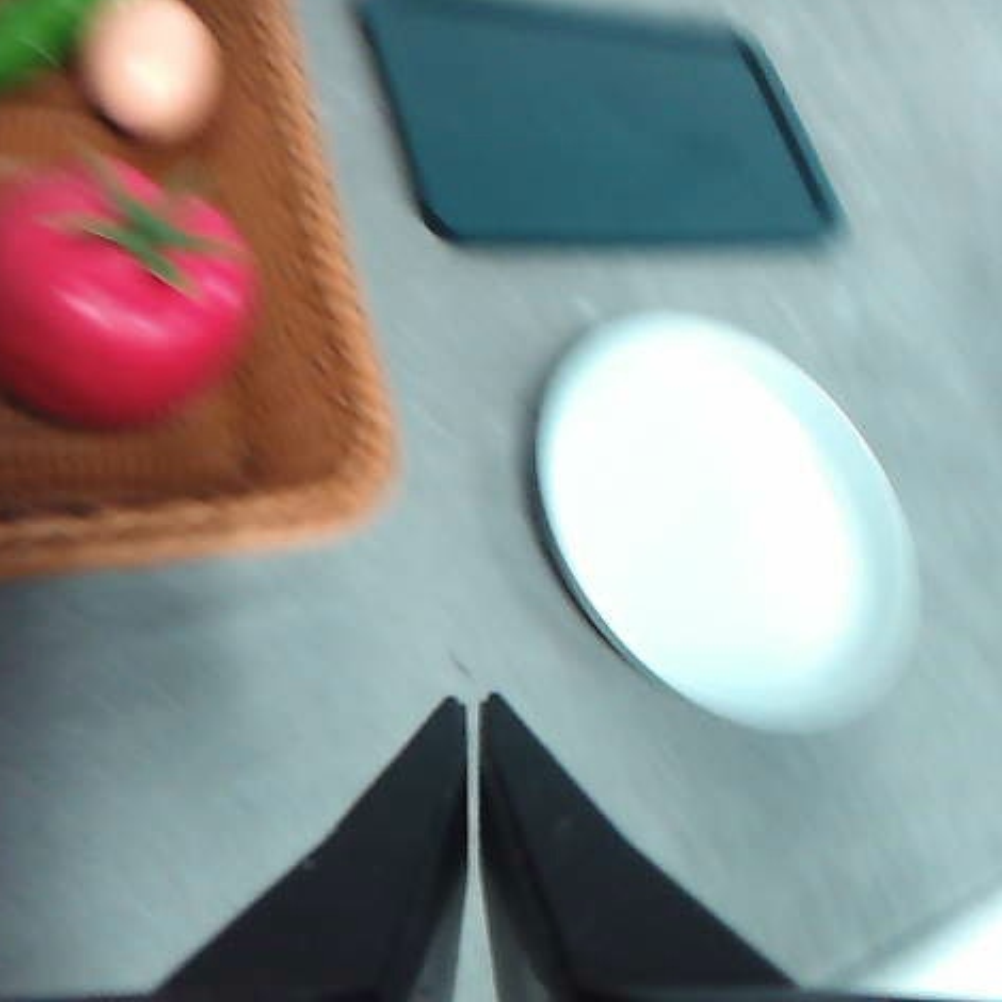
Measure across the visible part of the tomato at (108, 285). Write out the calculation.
Real size ≈ 7.6 cm
Edges: (47, 414), (156, 185)
Size in pixels = sqrt((156 - 47)^2 + (414 - 185)^2) = 254 px
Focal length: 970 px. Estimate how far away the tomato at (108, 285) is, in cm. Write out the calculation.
Distance from the camera = focal length * real size / size in pixels = 970 * 7.6 / 254 = 29.0 cm
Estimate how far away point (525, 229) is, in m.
0.451
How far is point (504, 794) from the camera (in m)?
0.096
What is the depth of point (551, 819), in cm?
9.0
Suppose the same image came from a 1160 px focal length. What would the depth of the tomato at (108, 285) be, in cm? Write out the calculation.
Distance from the camera = focal length * real size / size in pixels = 1160 * 7.6 / 254 = 34.7 cm
